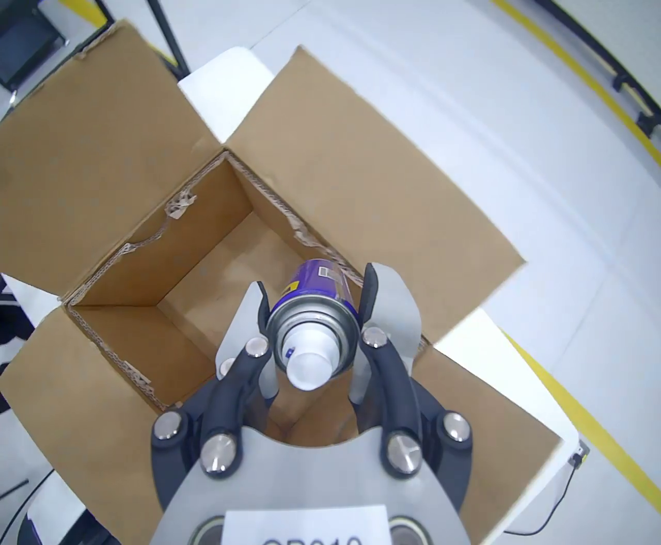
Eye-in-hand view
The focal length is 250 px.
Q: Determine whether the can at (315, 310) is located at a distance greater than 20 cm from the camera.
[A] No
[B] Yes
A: A
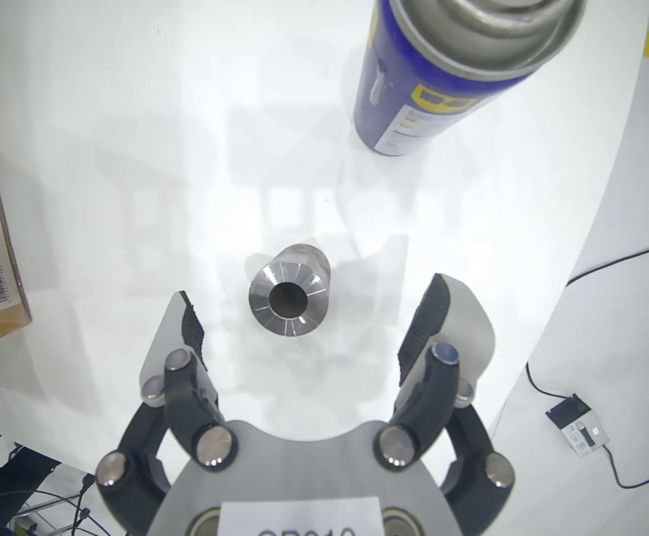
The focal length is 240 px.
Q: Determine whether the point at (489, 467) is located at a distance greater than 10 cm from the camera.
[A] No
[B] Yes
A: A
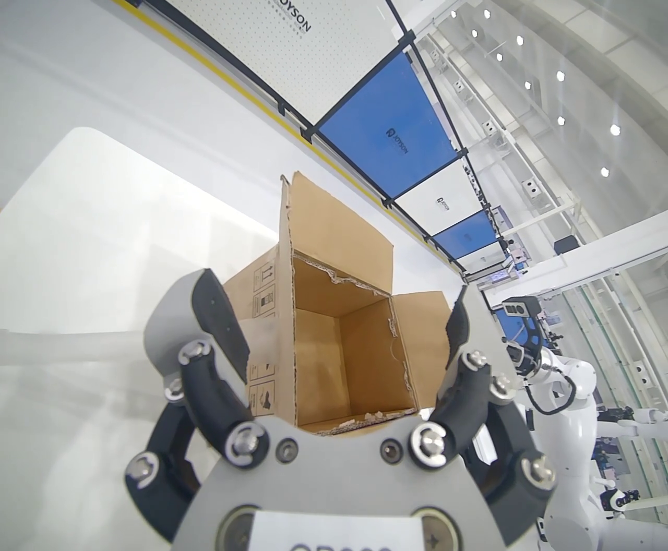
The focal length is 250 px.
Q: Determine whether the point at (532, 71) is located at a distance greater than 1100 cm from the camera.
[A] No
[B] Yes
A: A
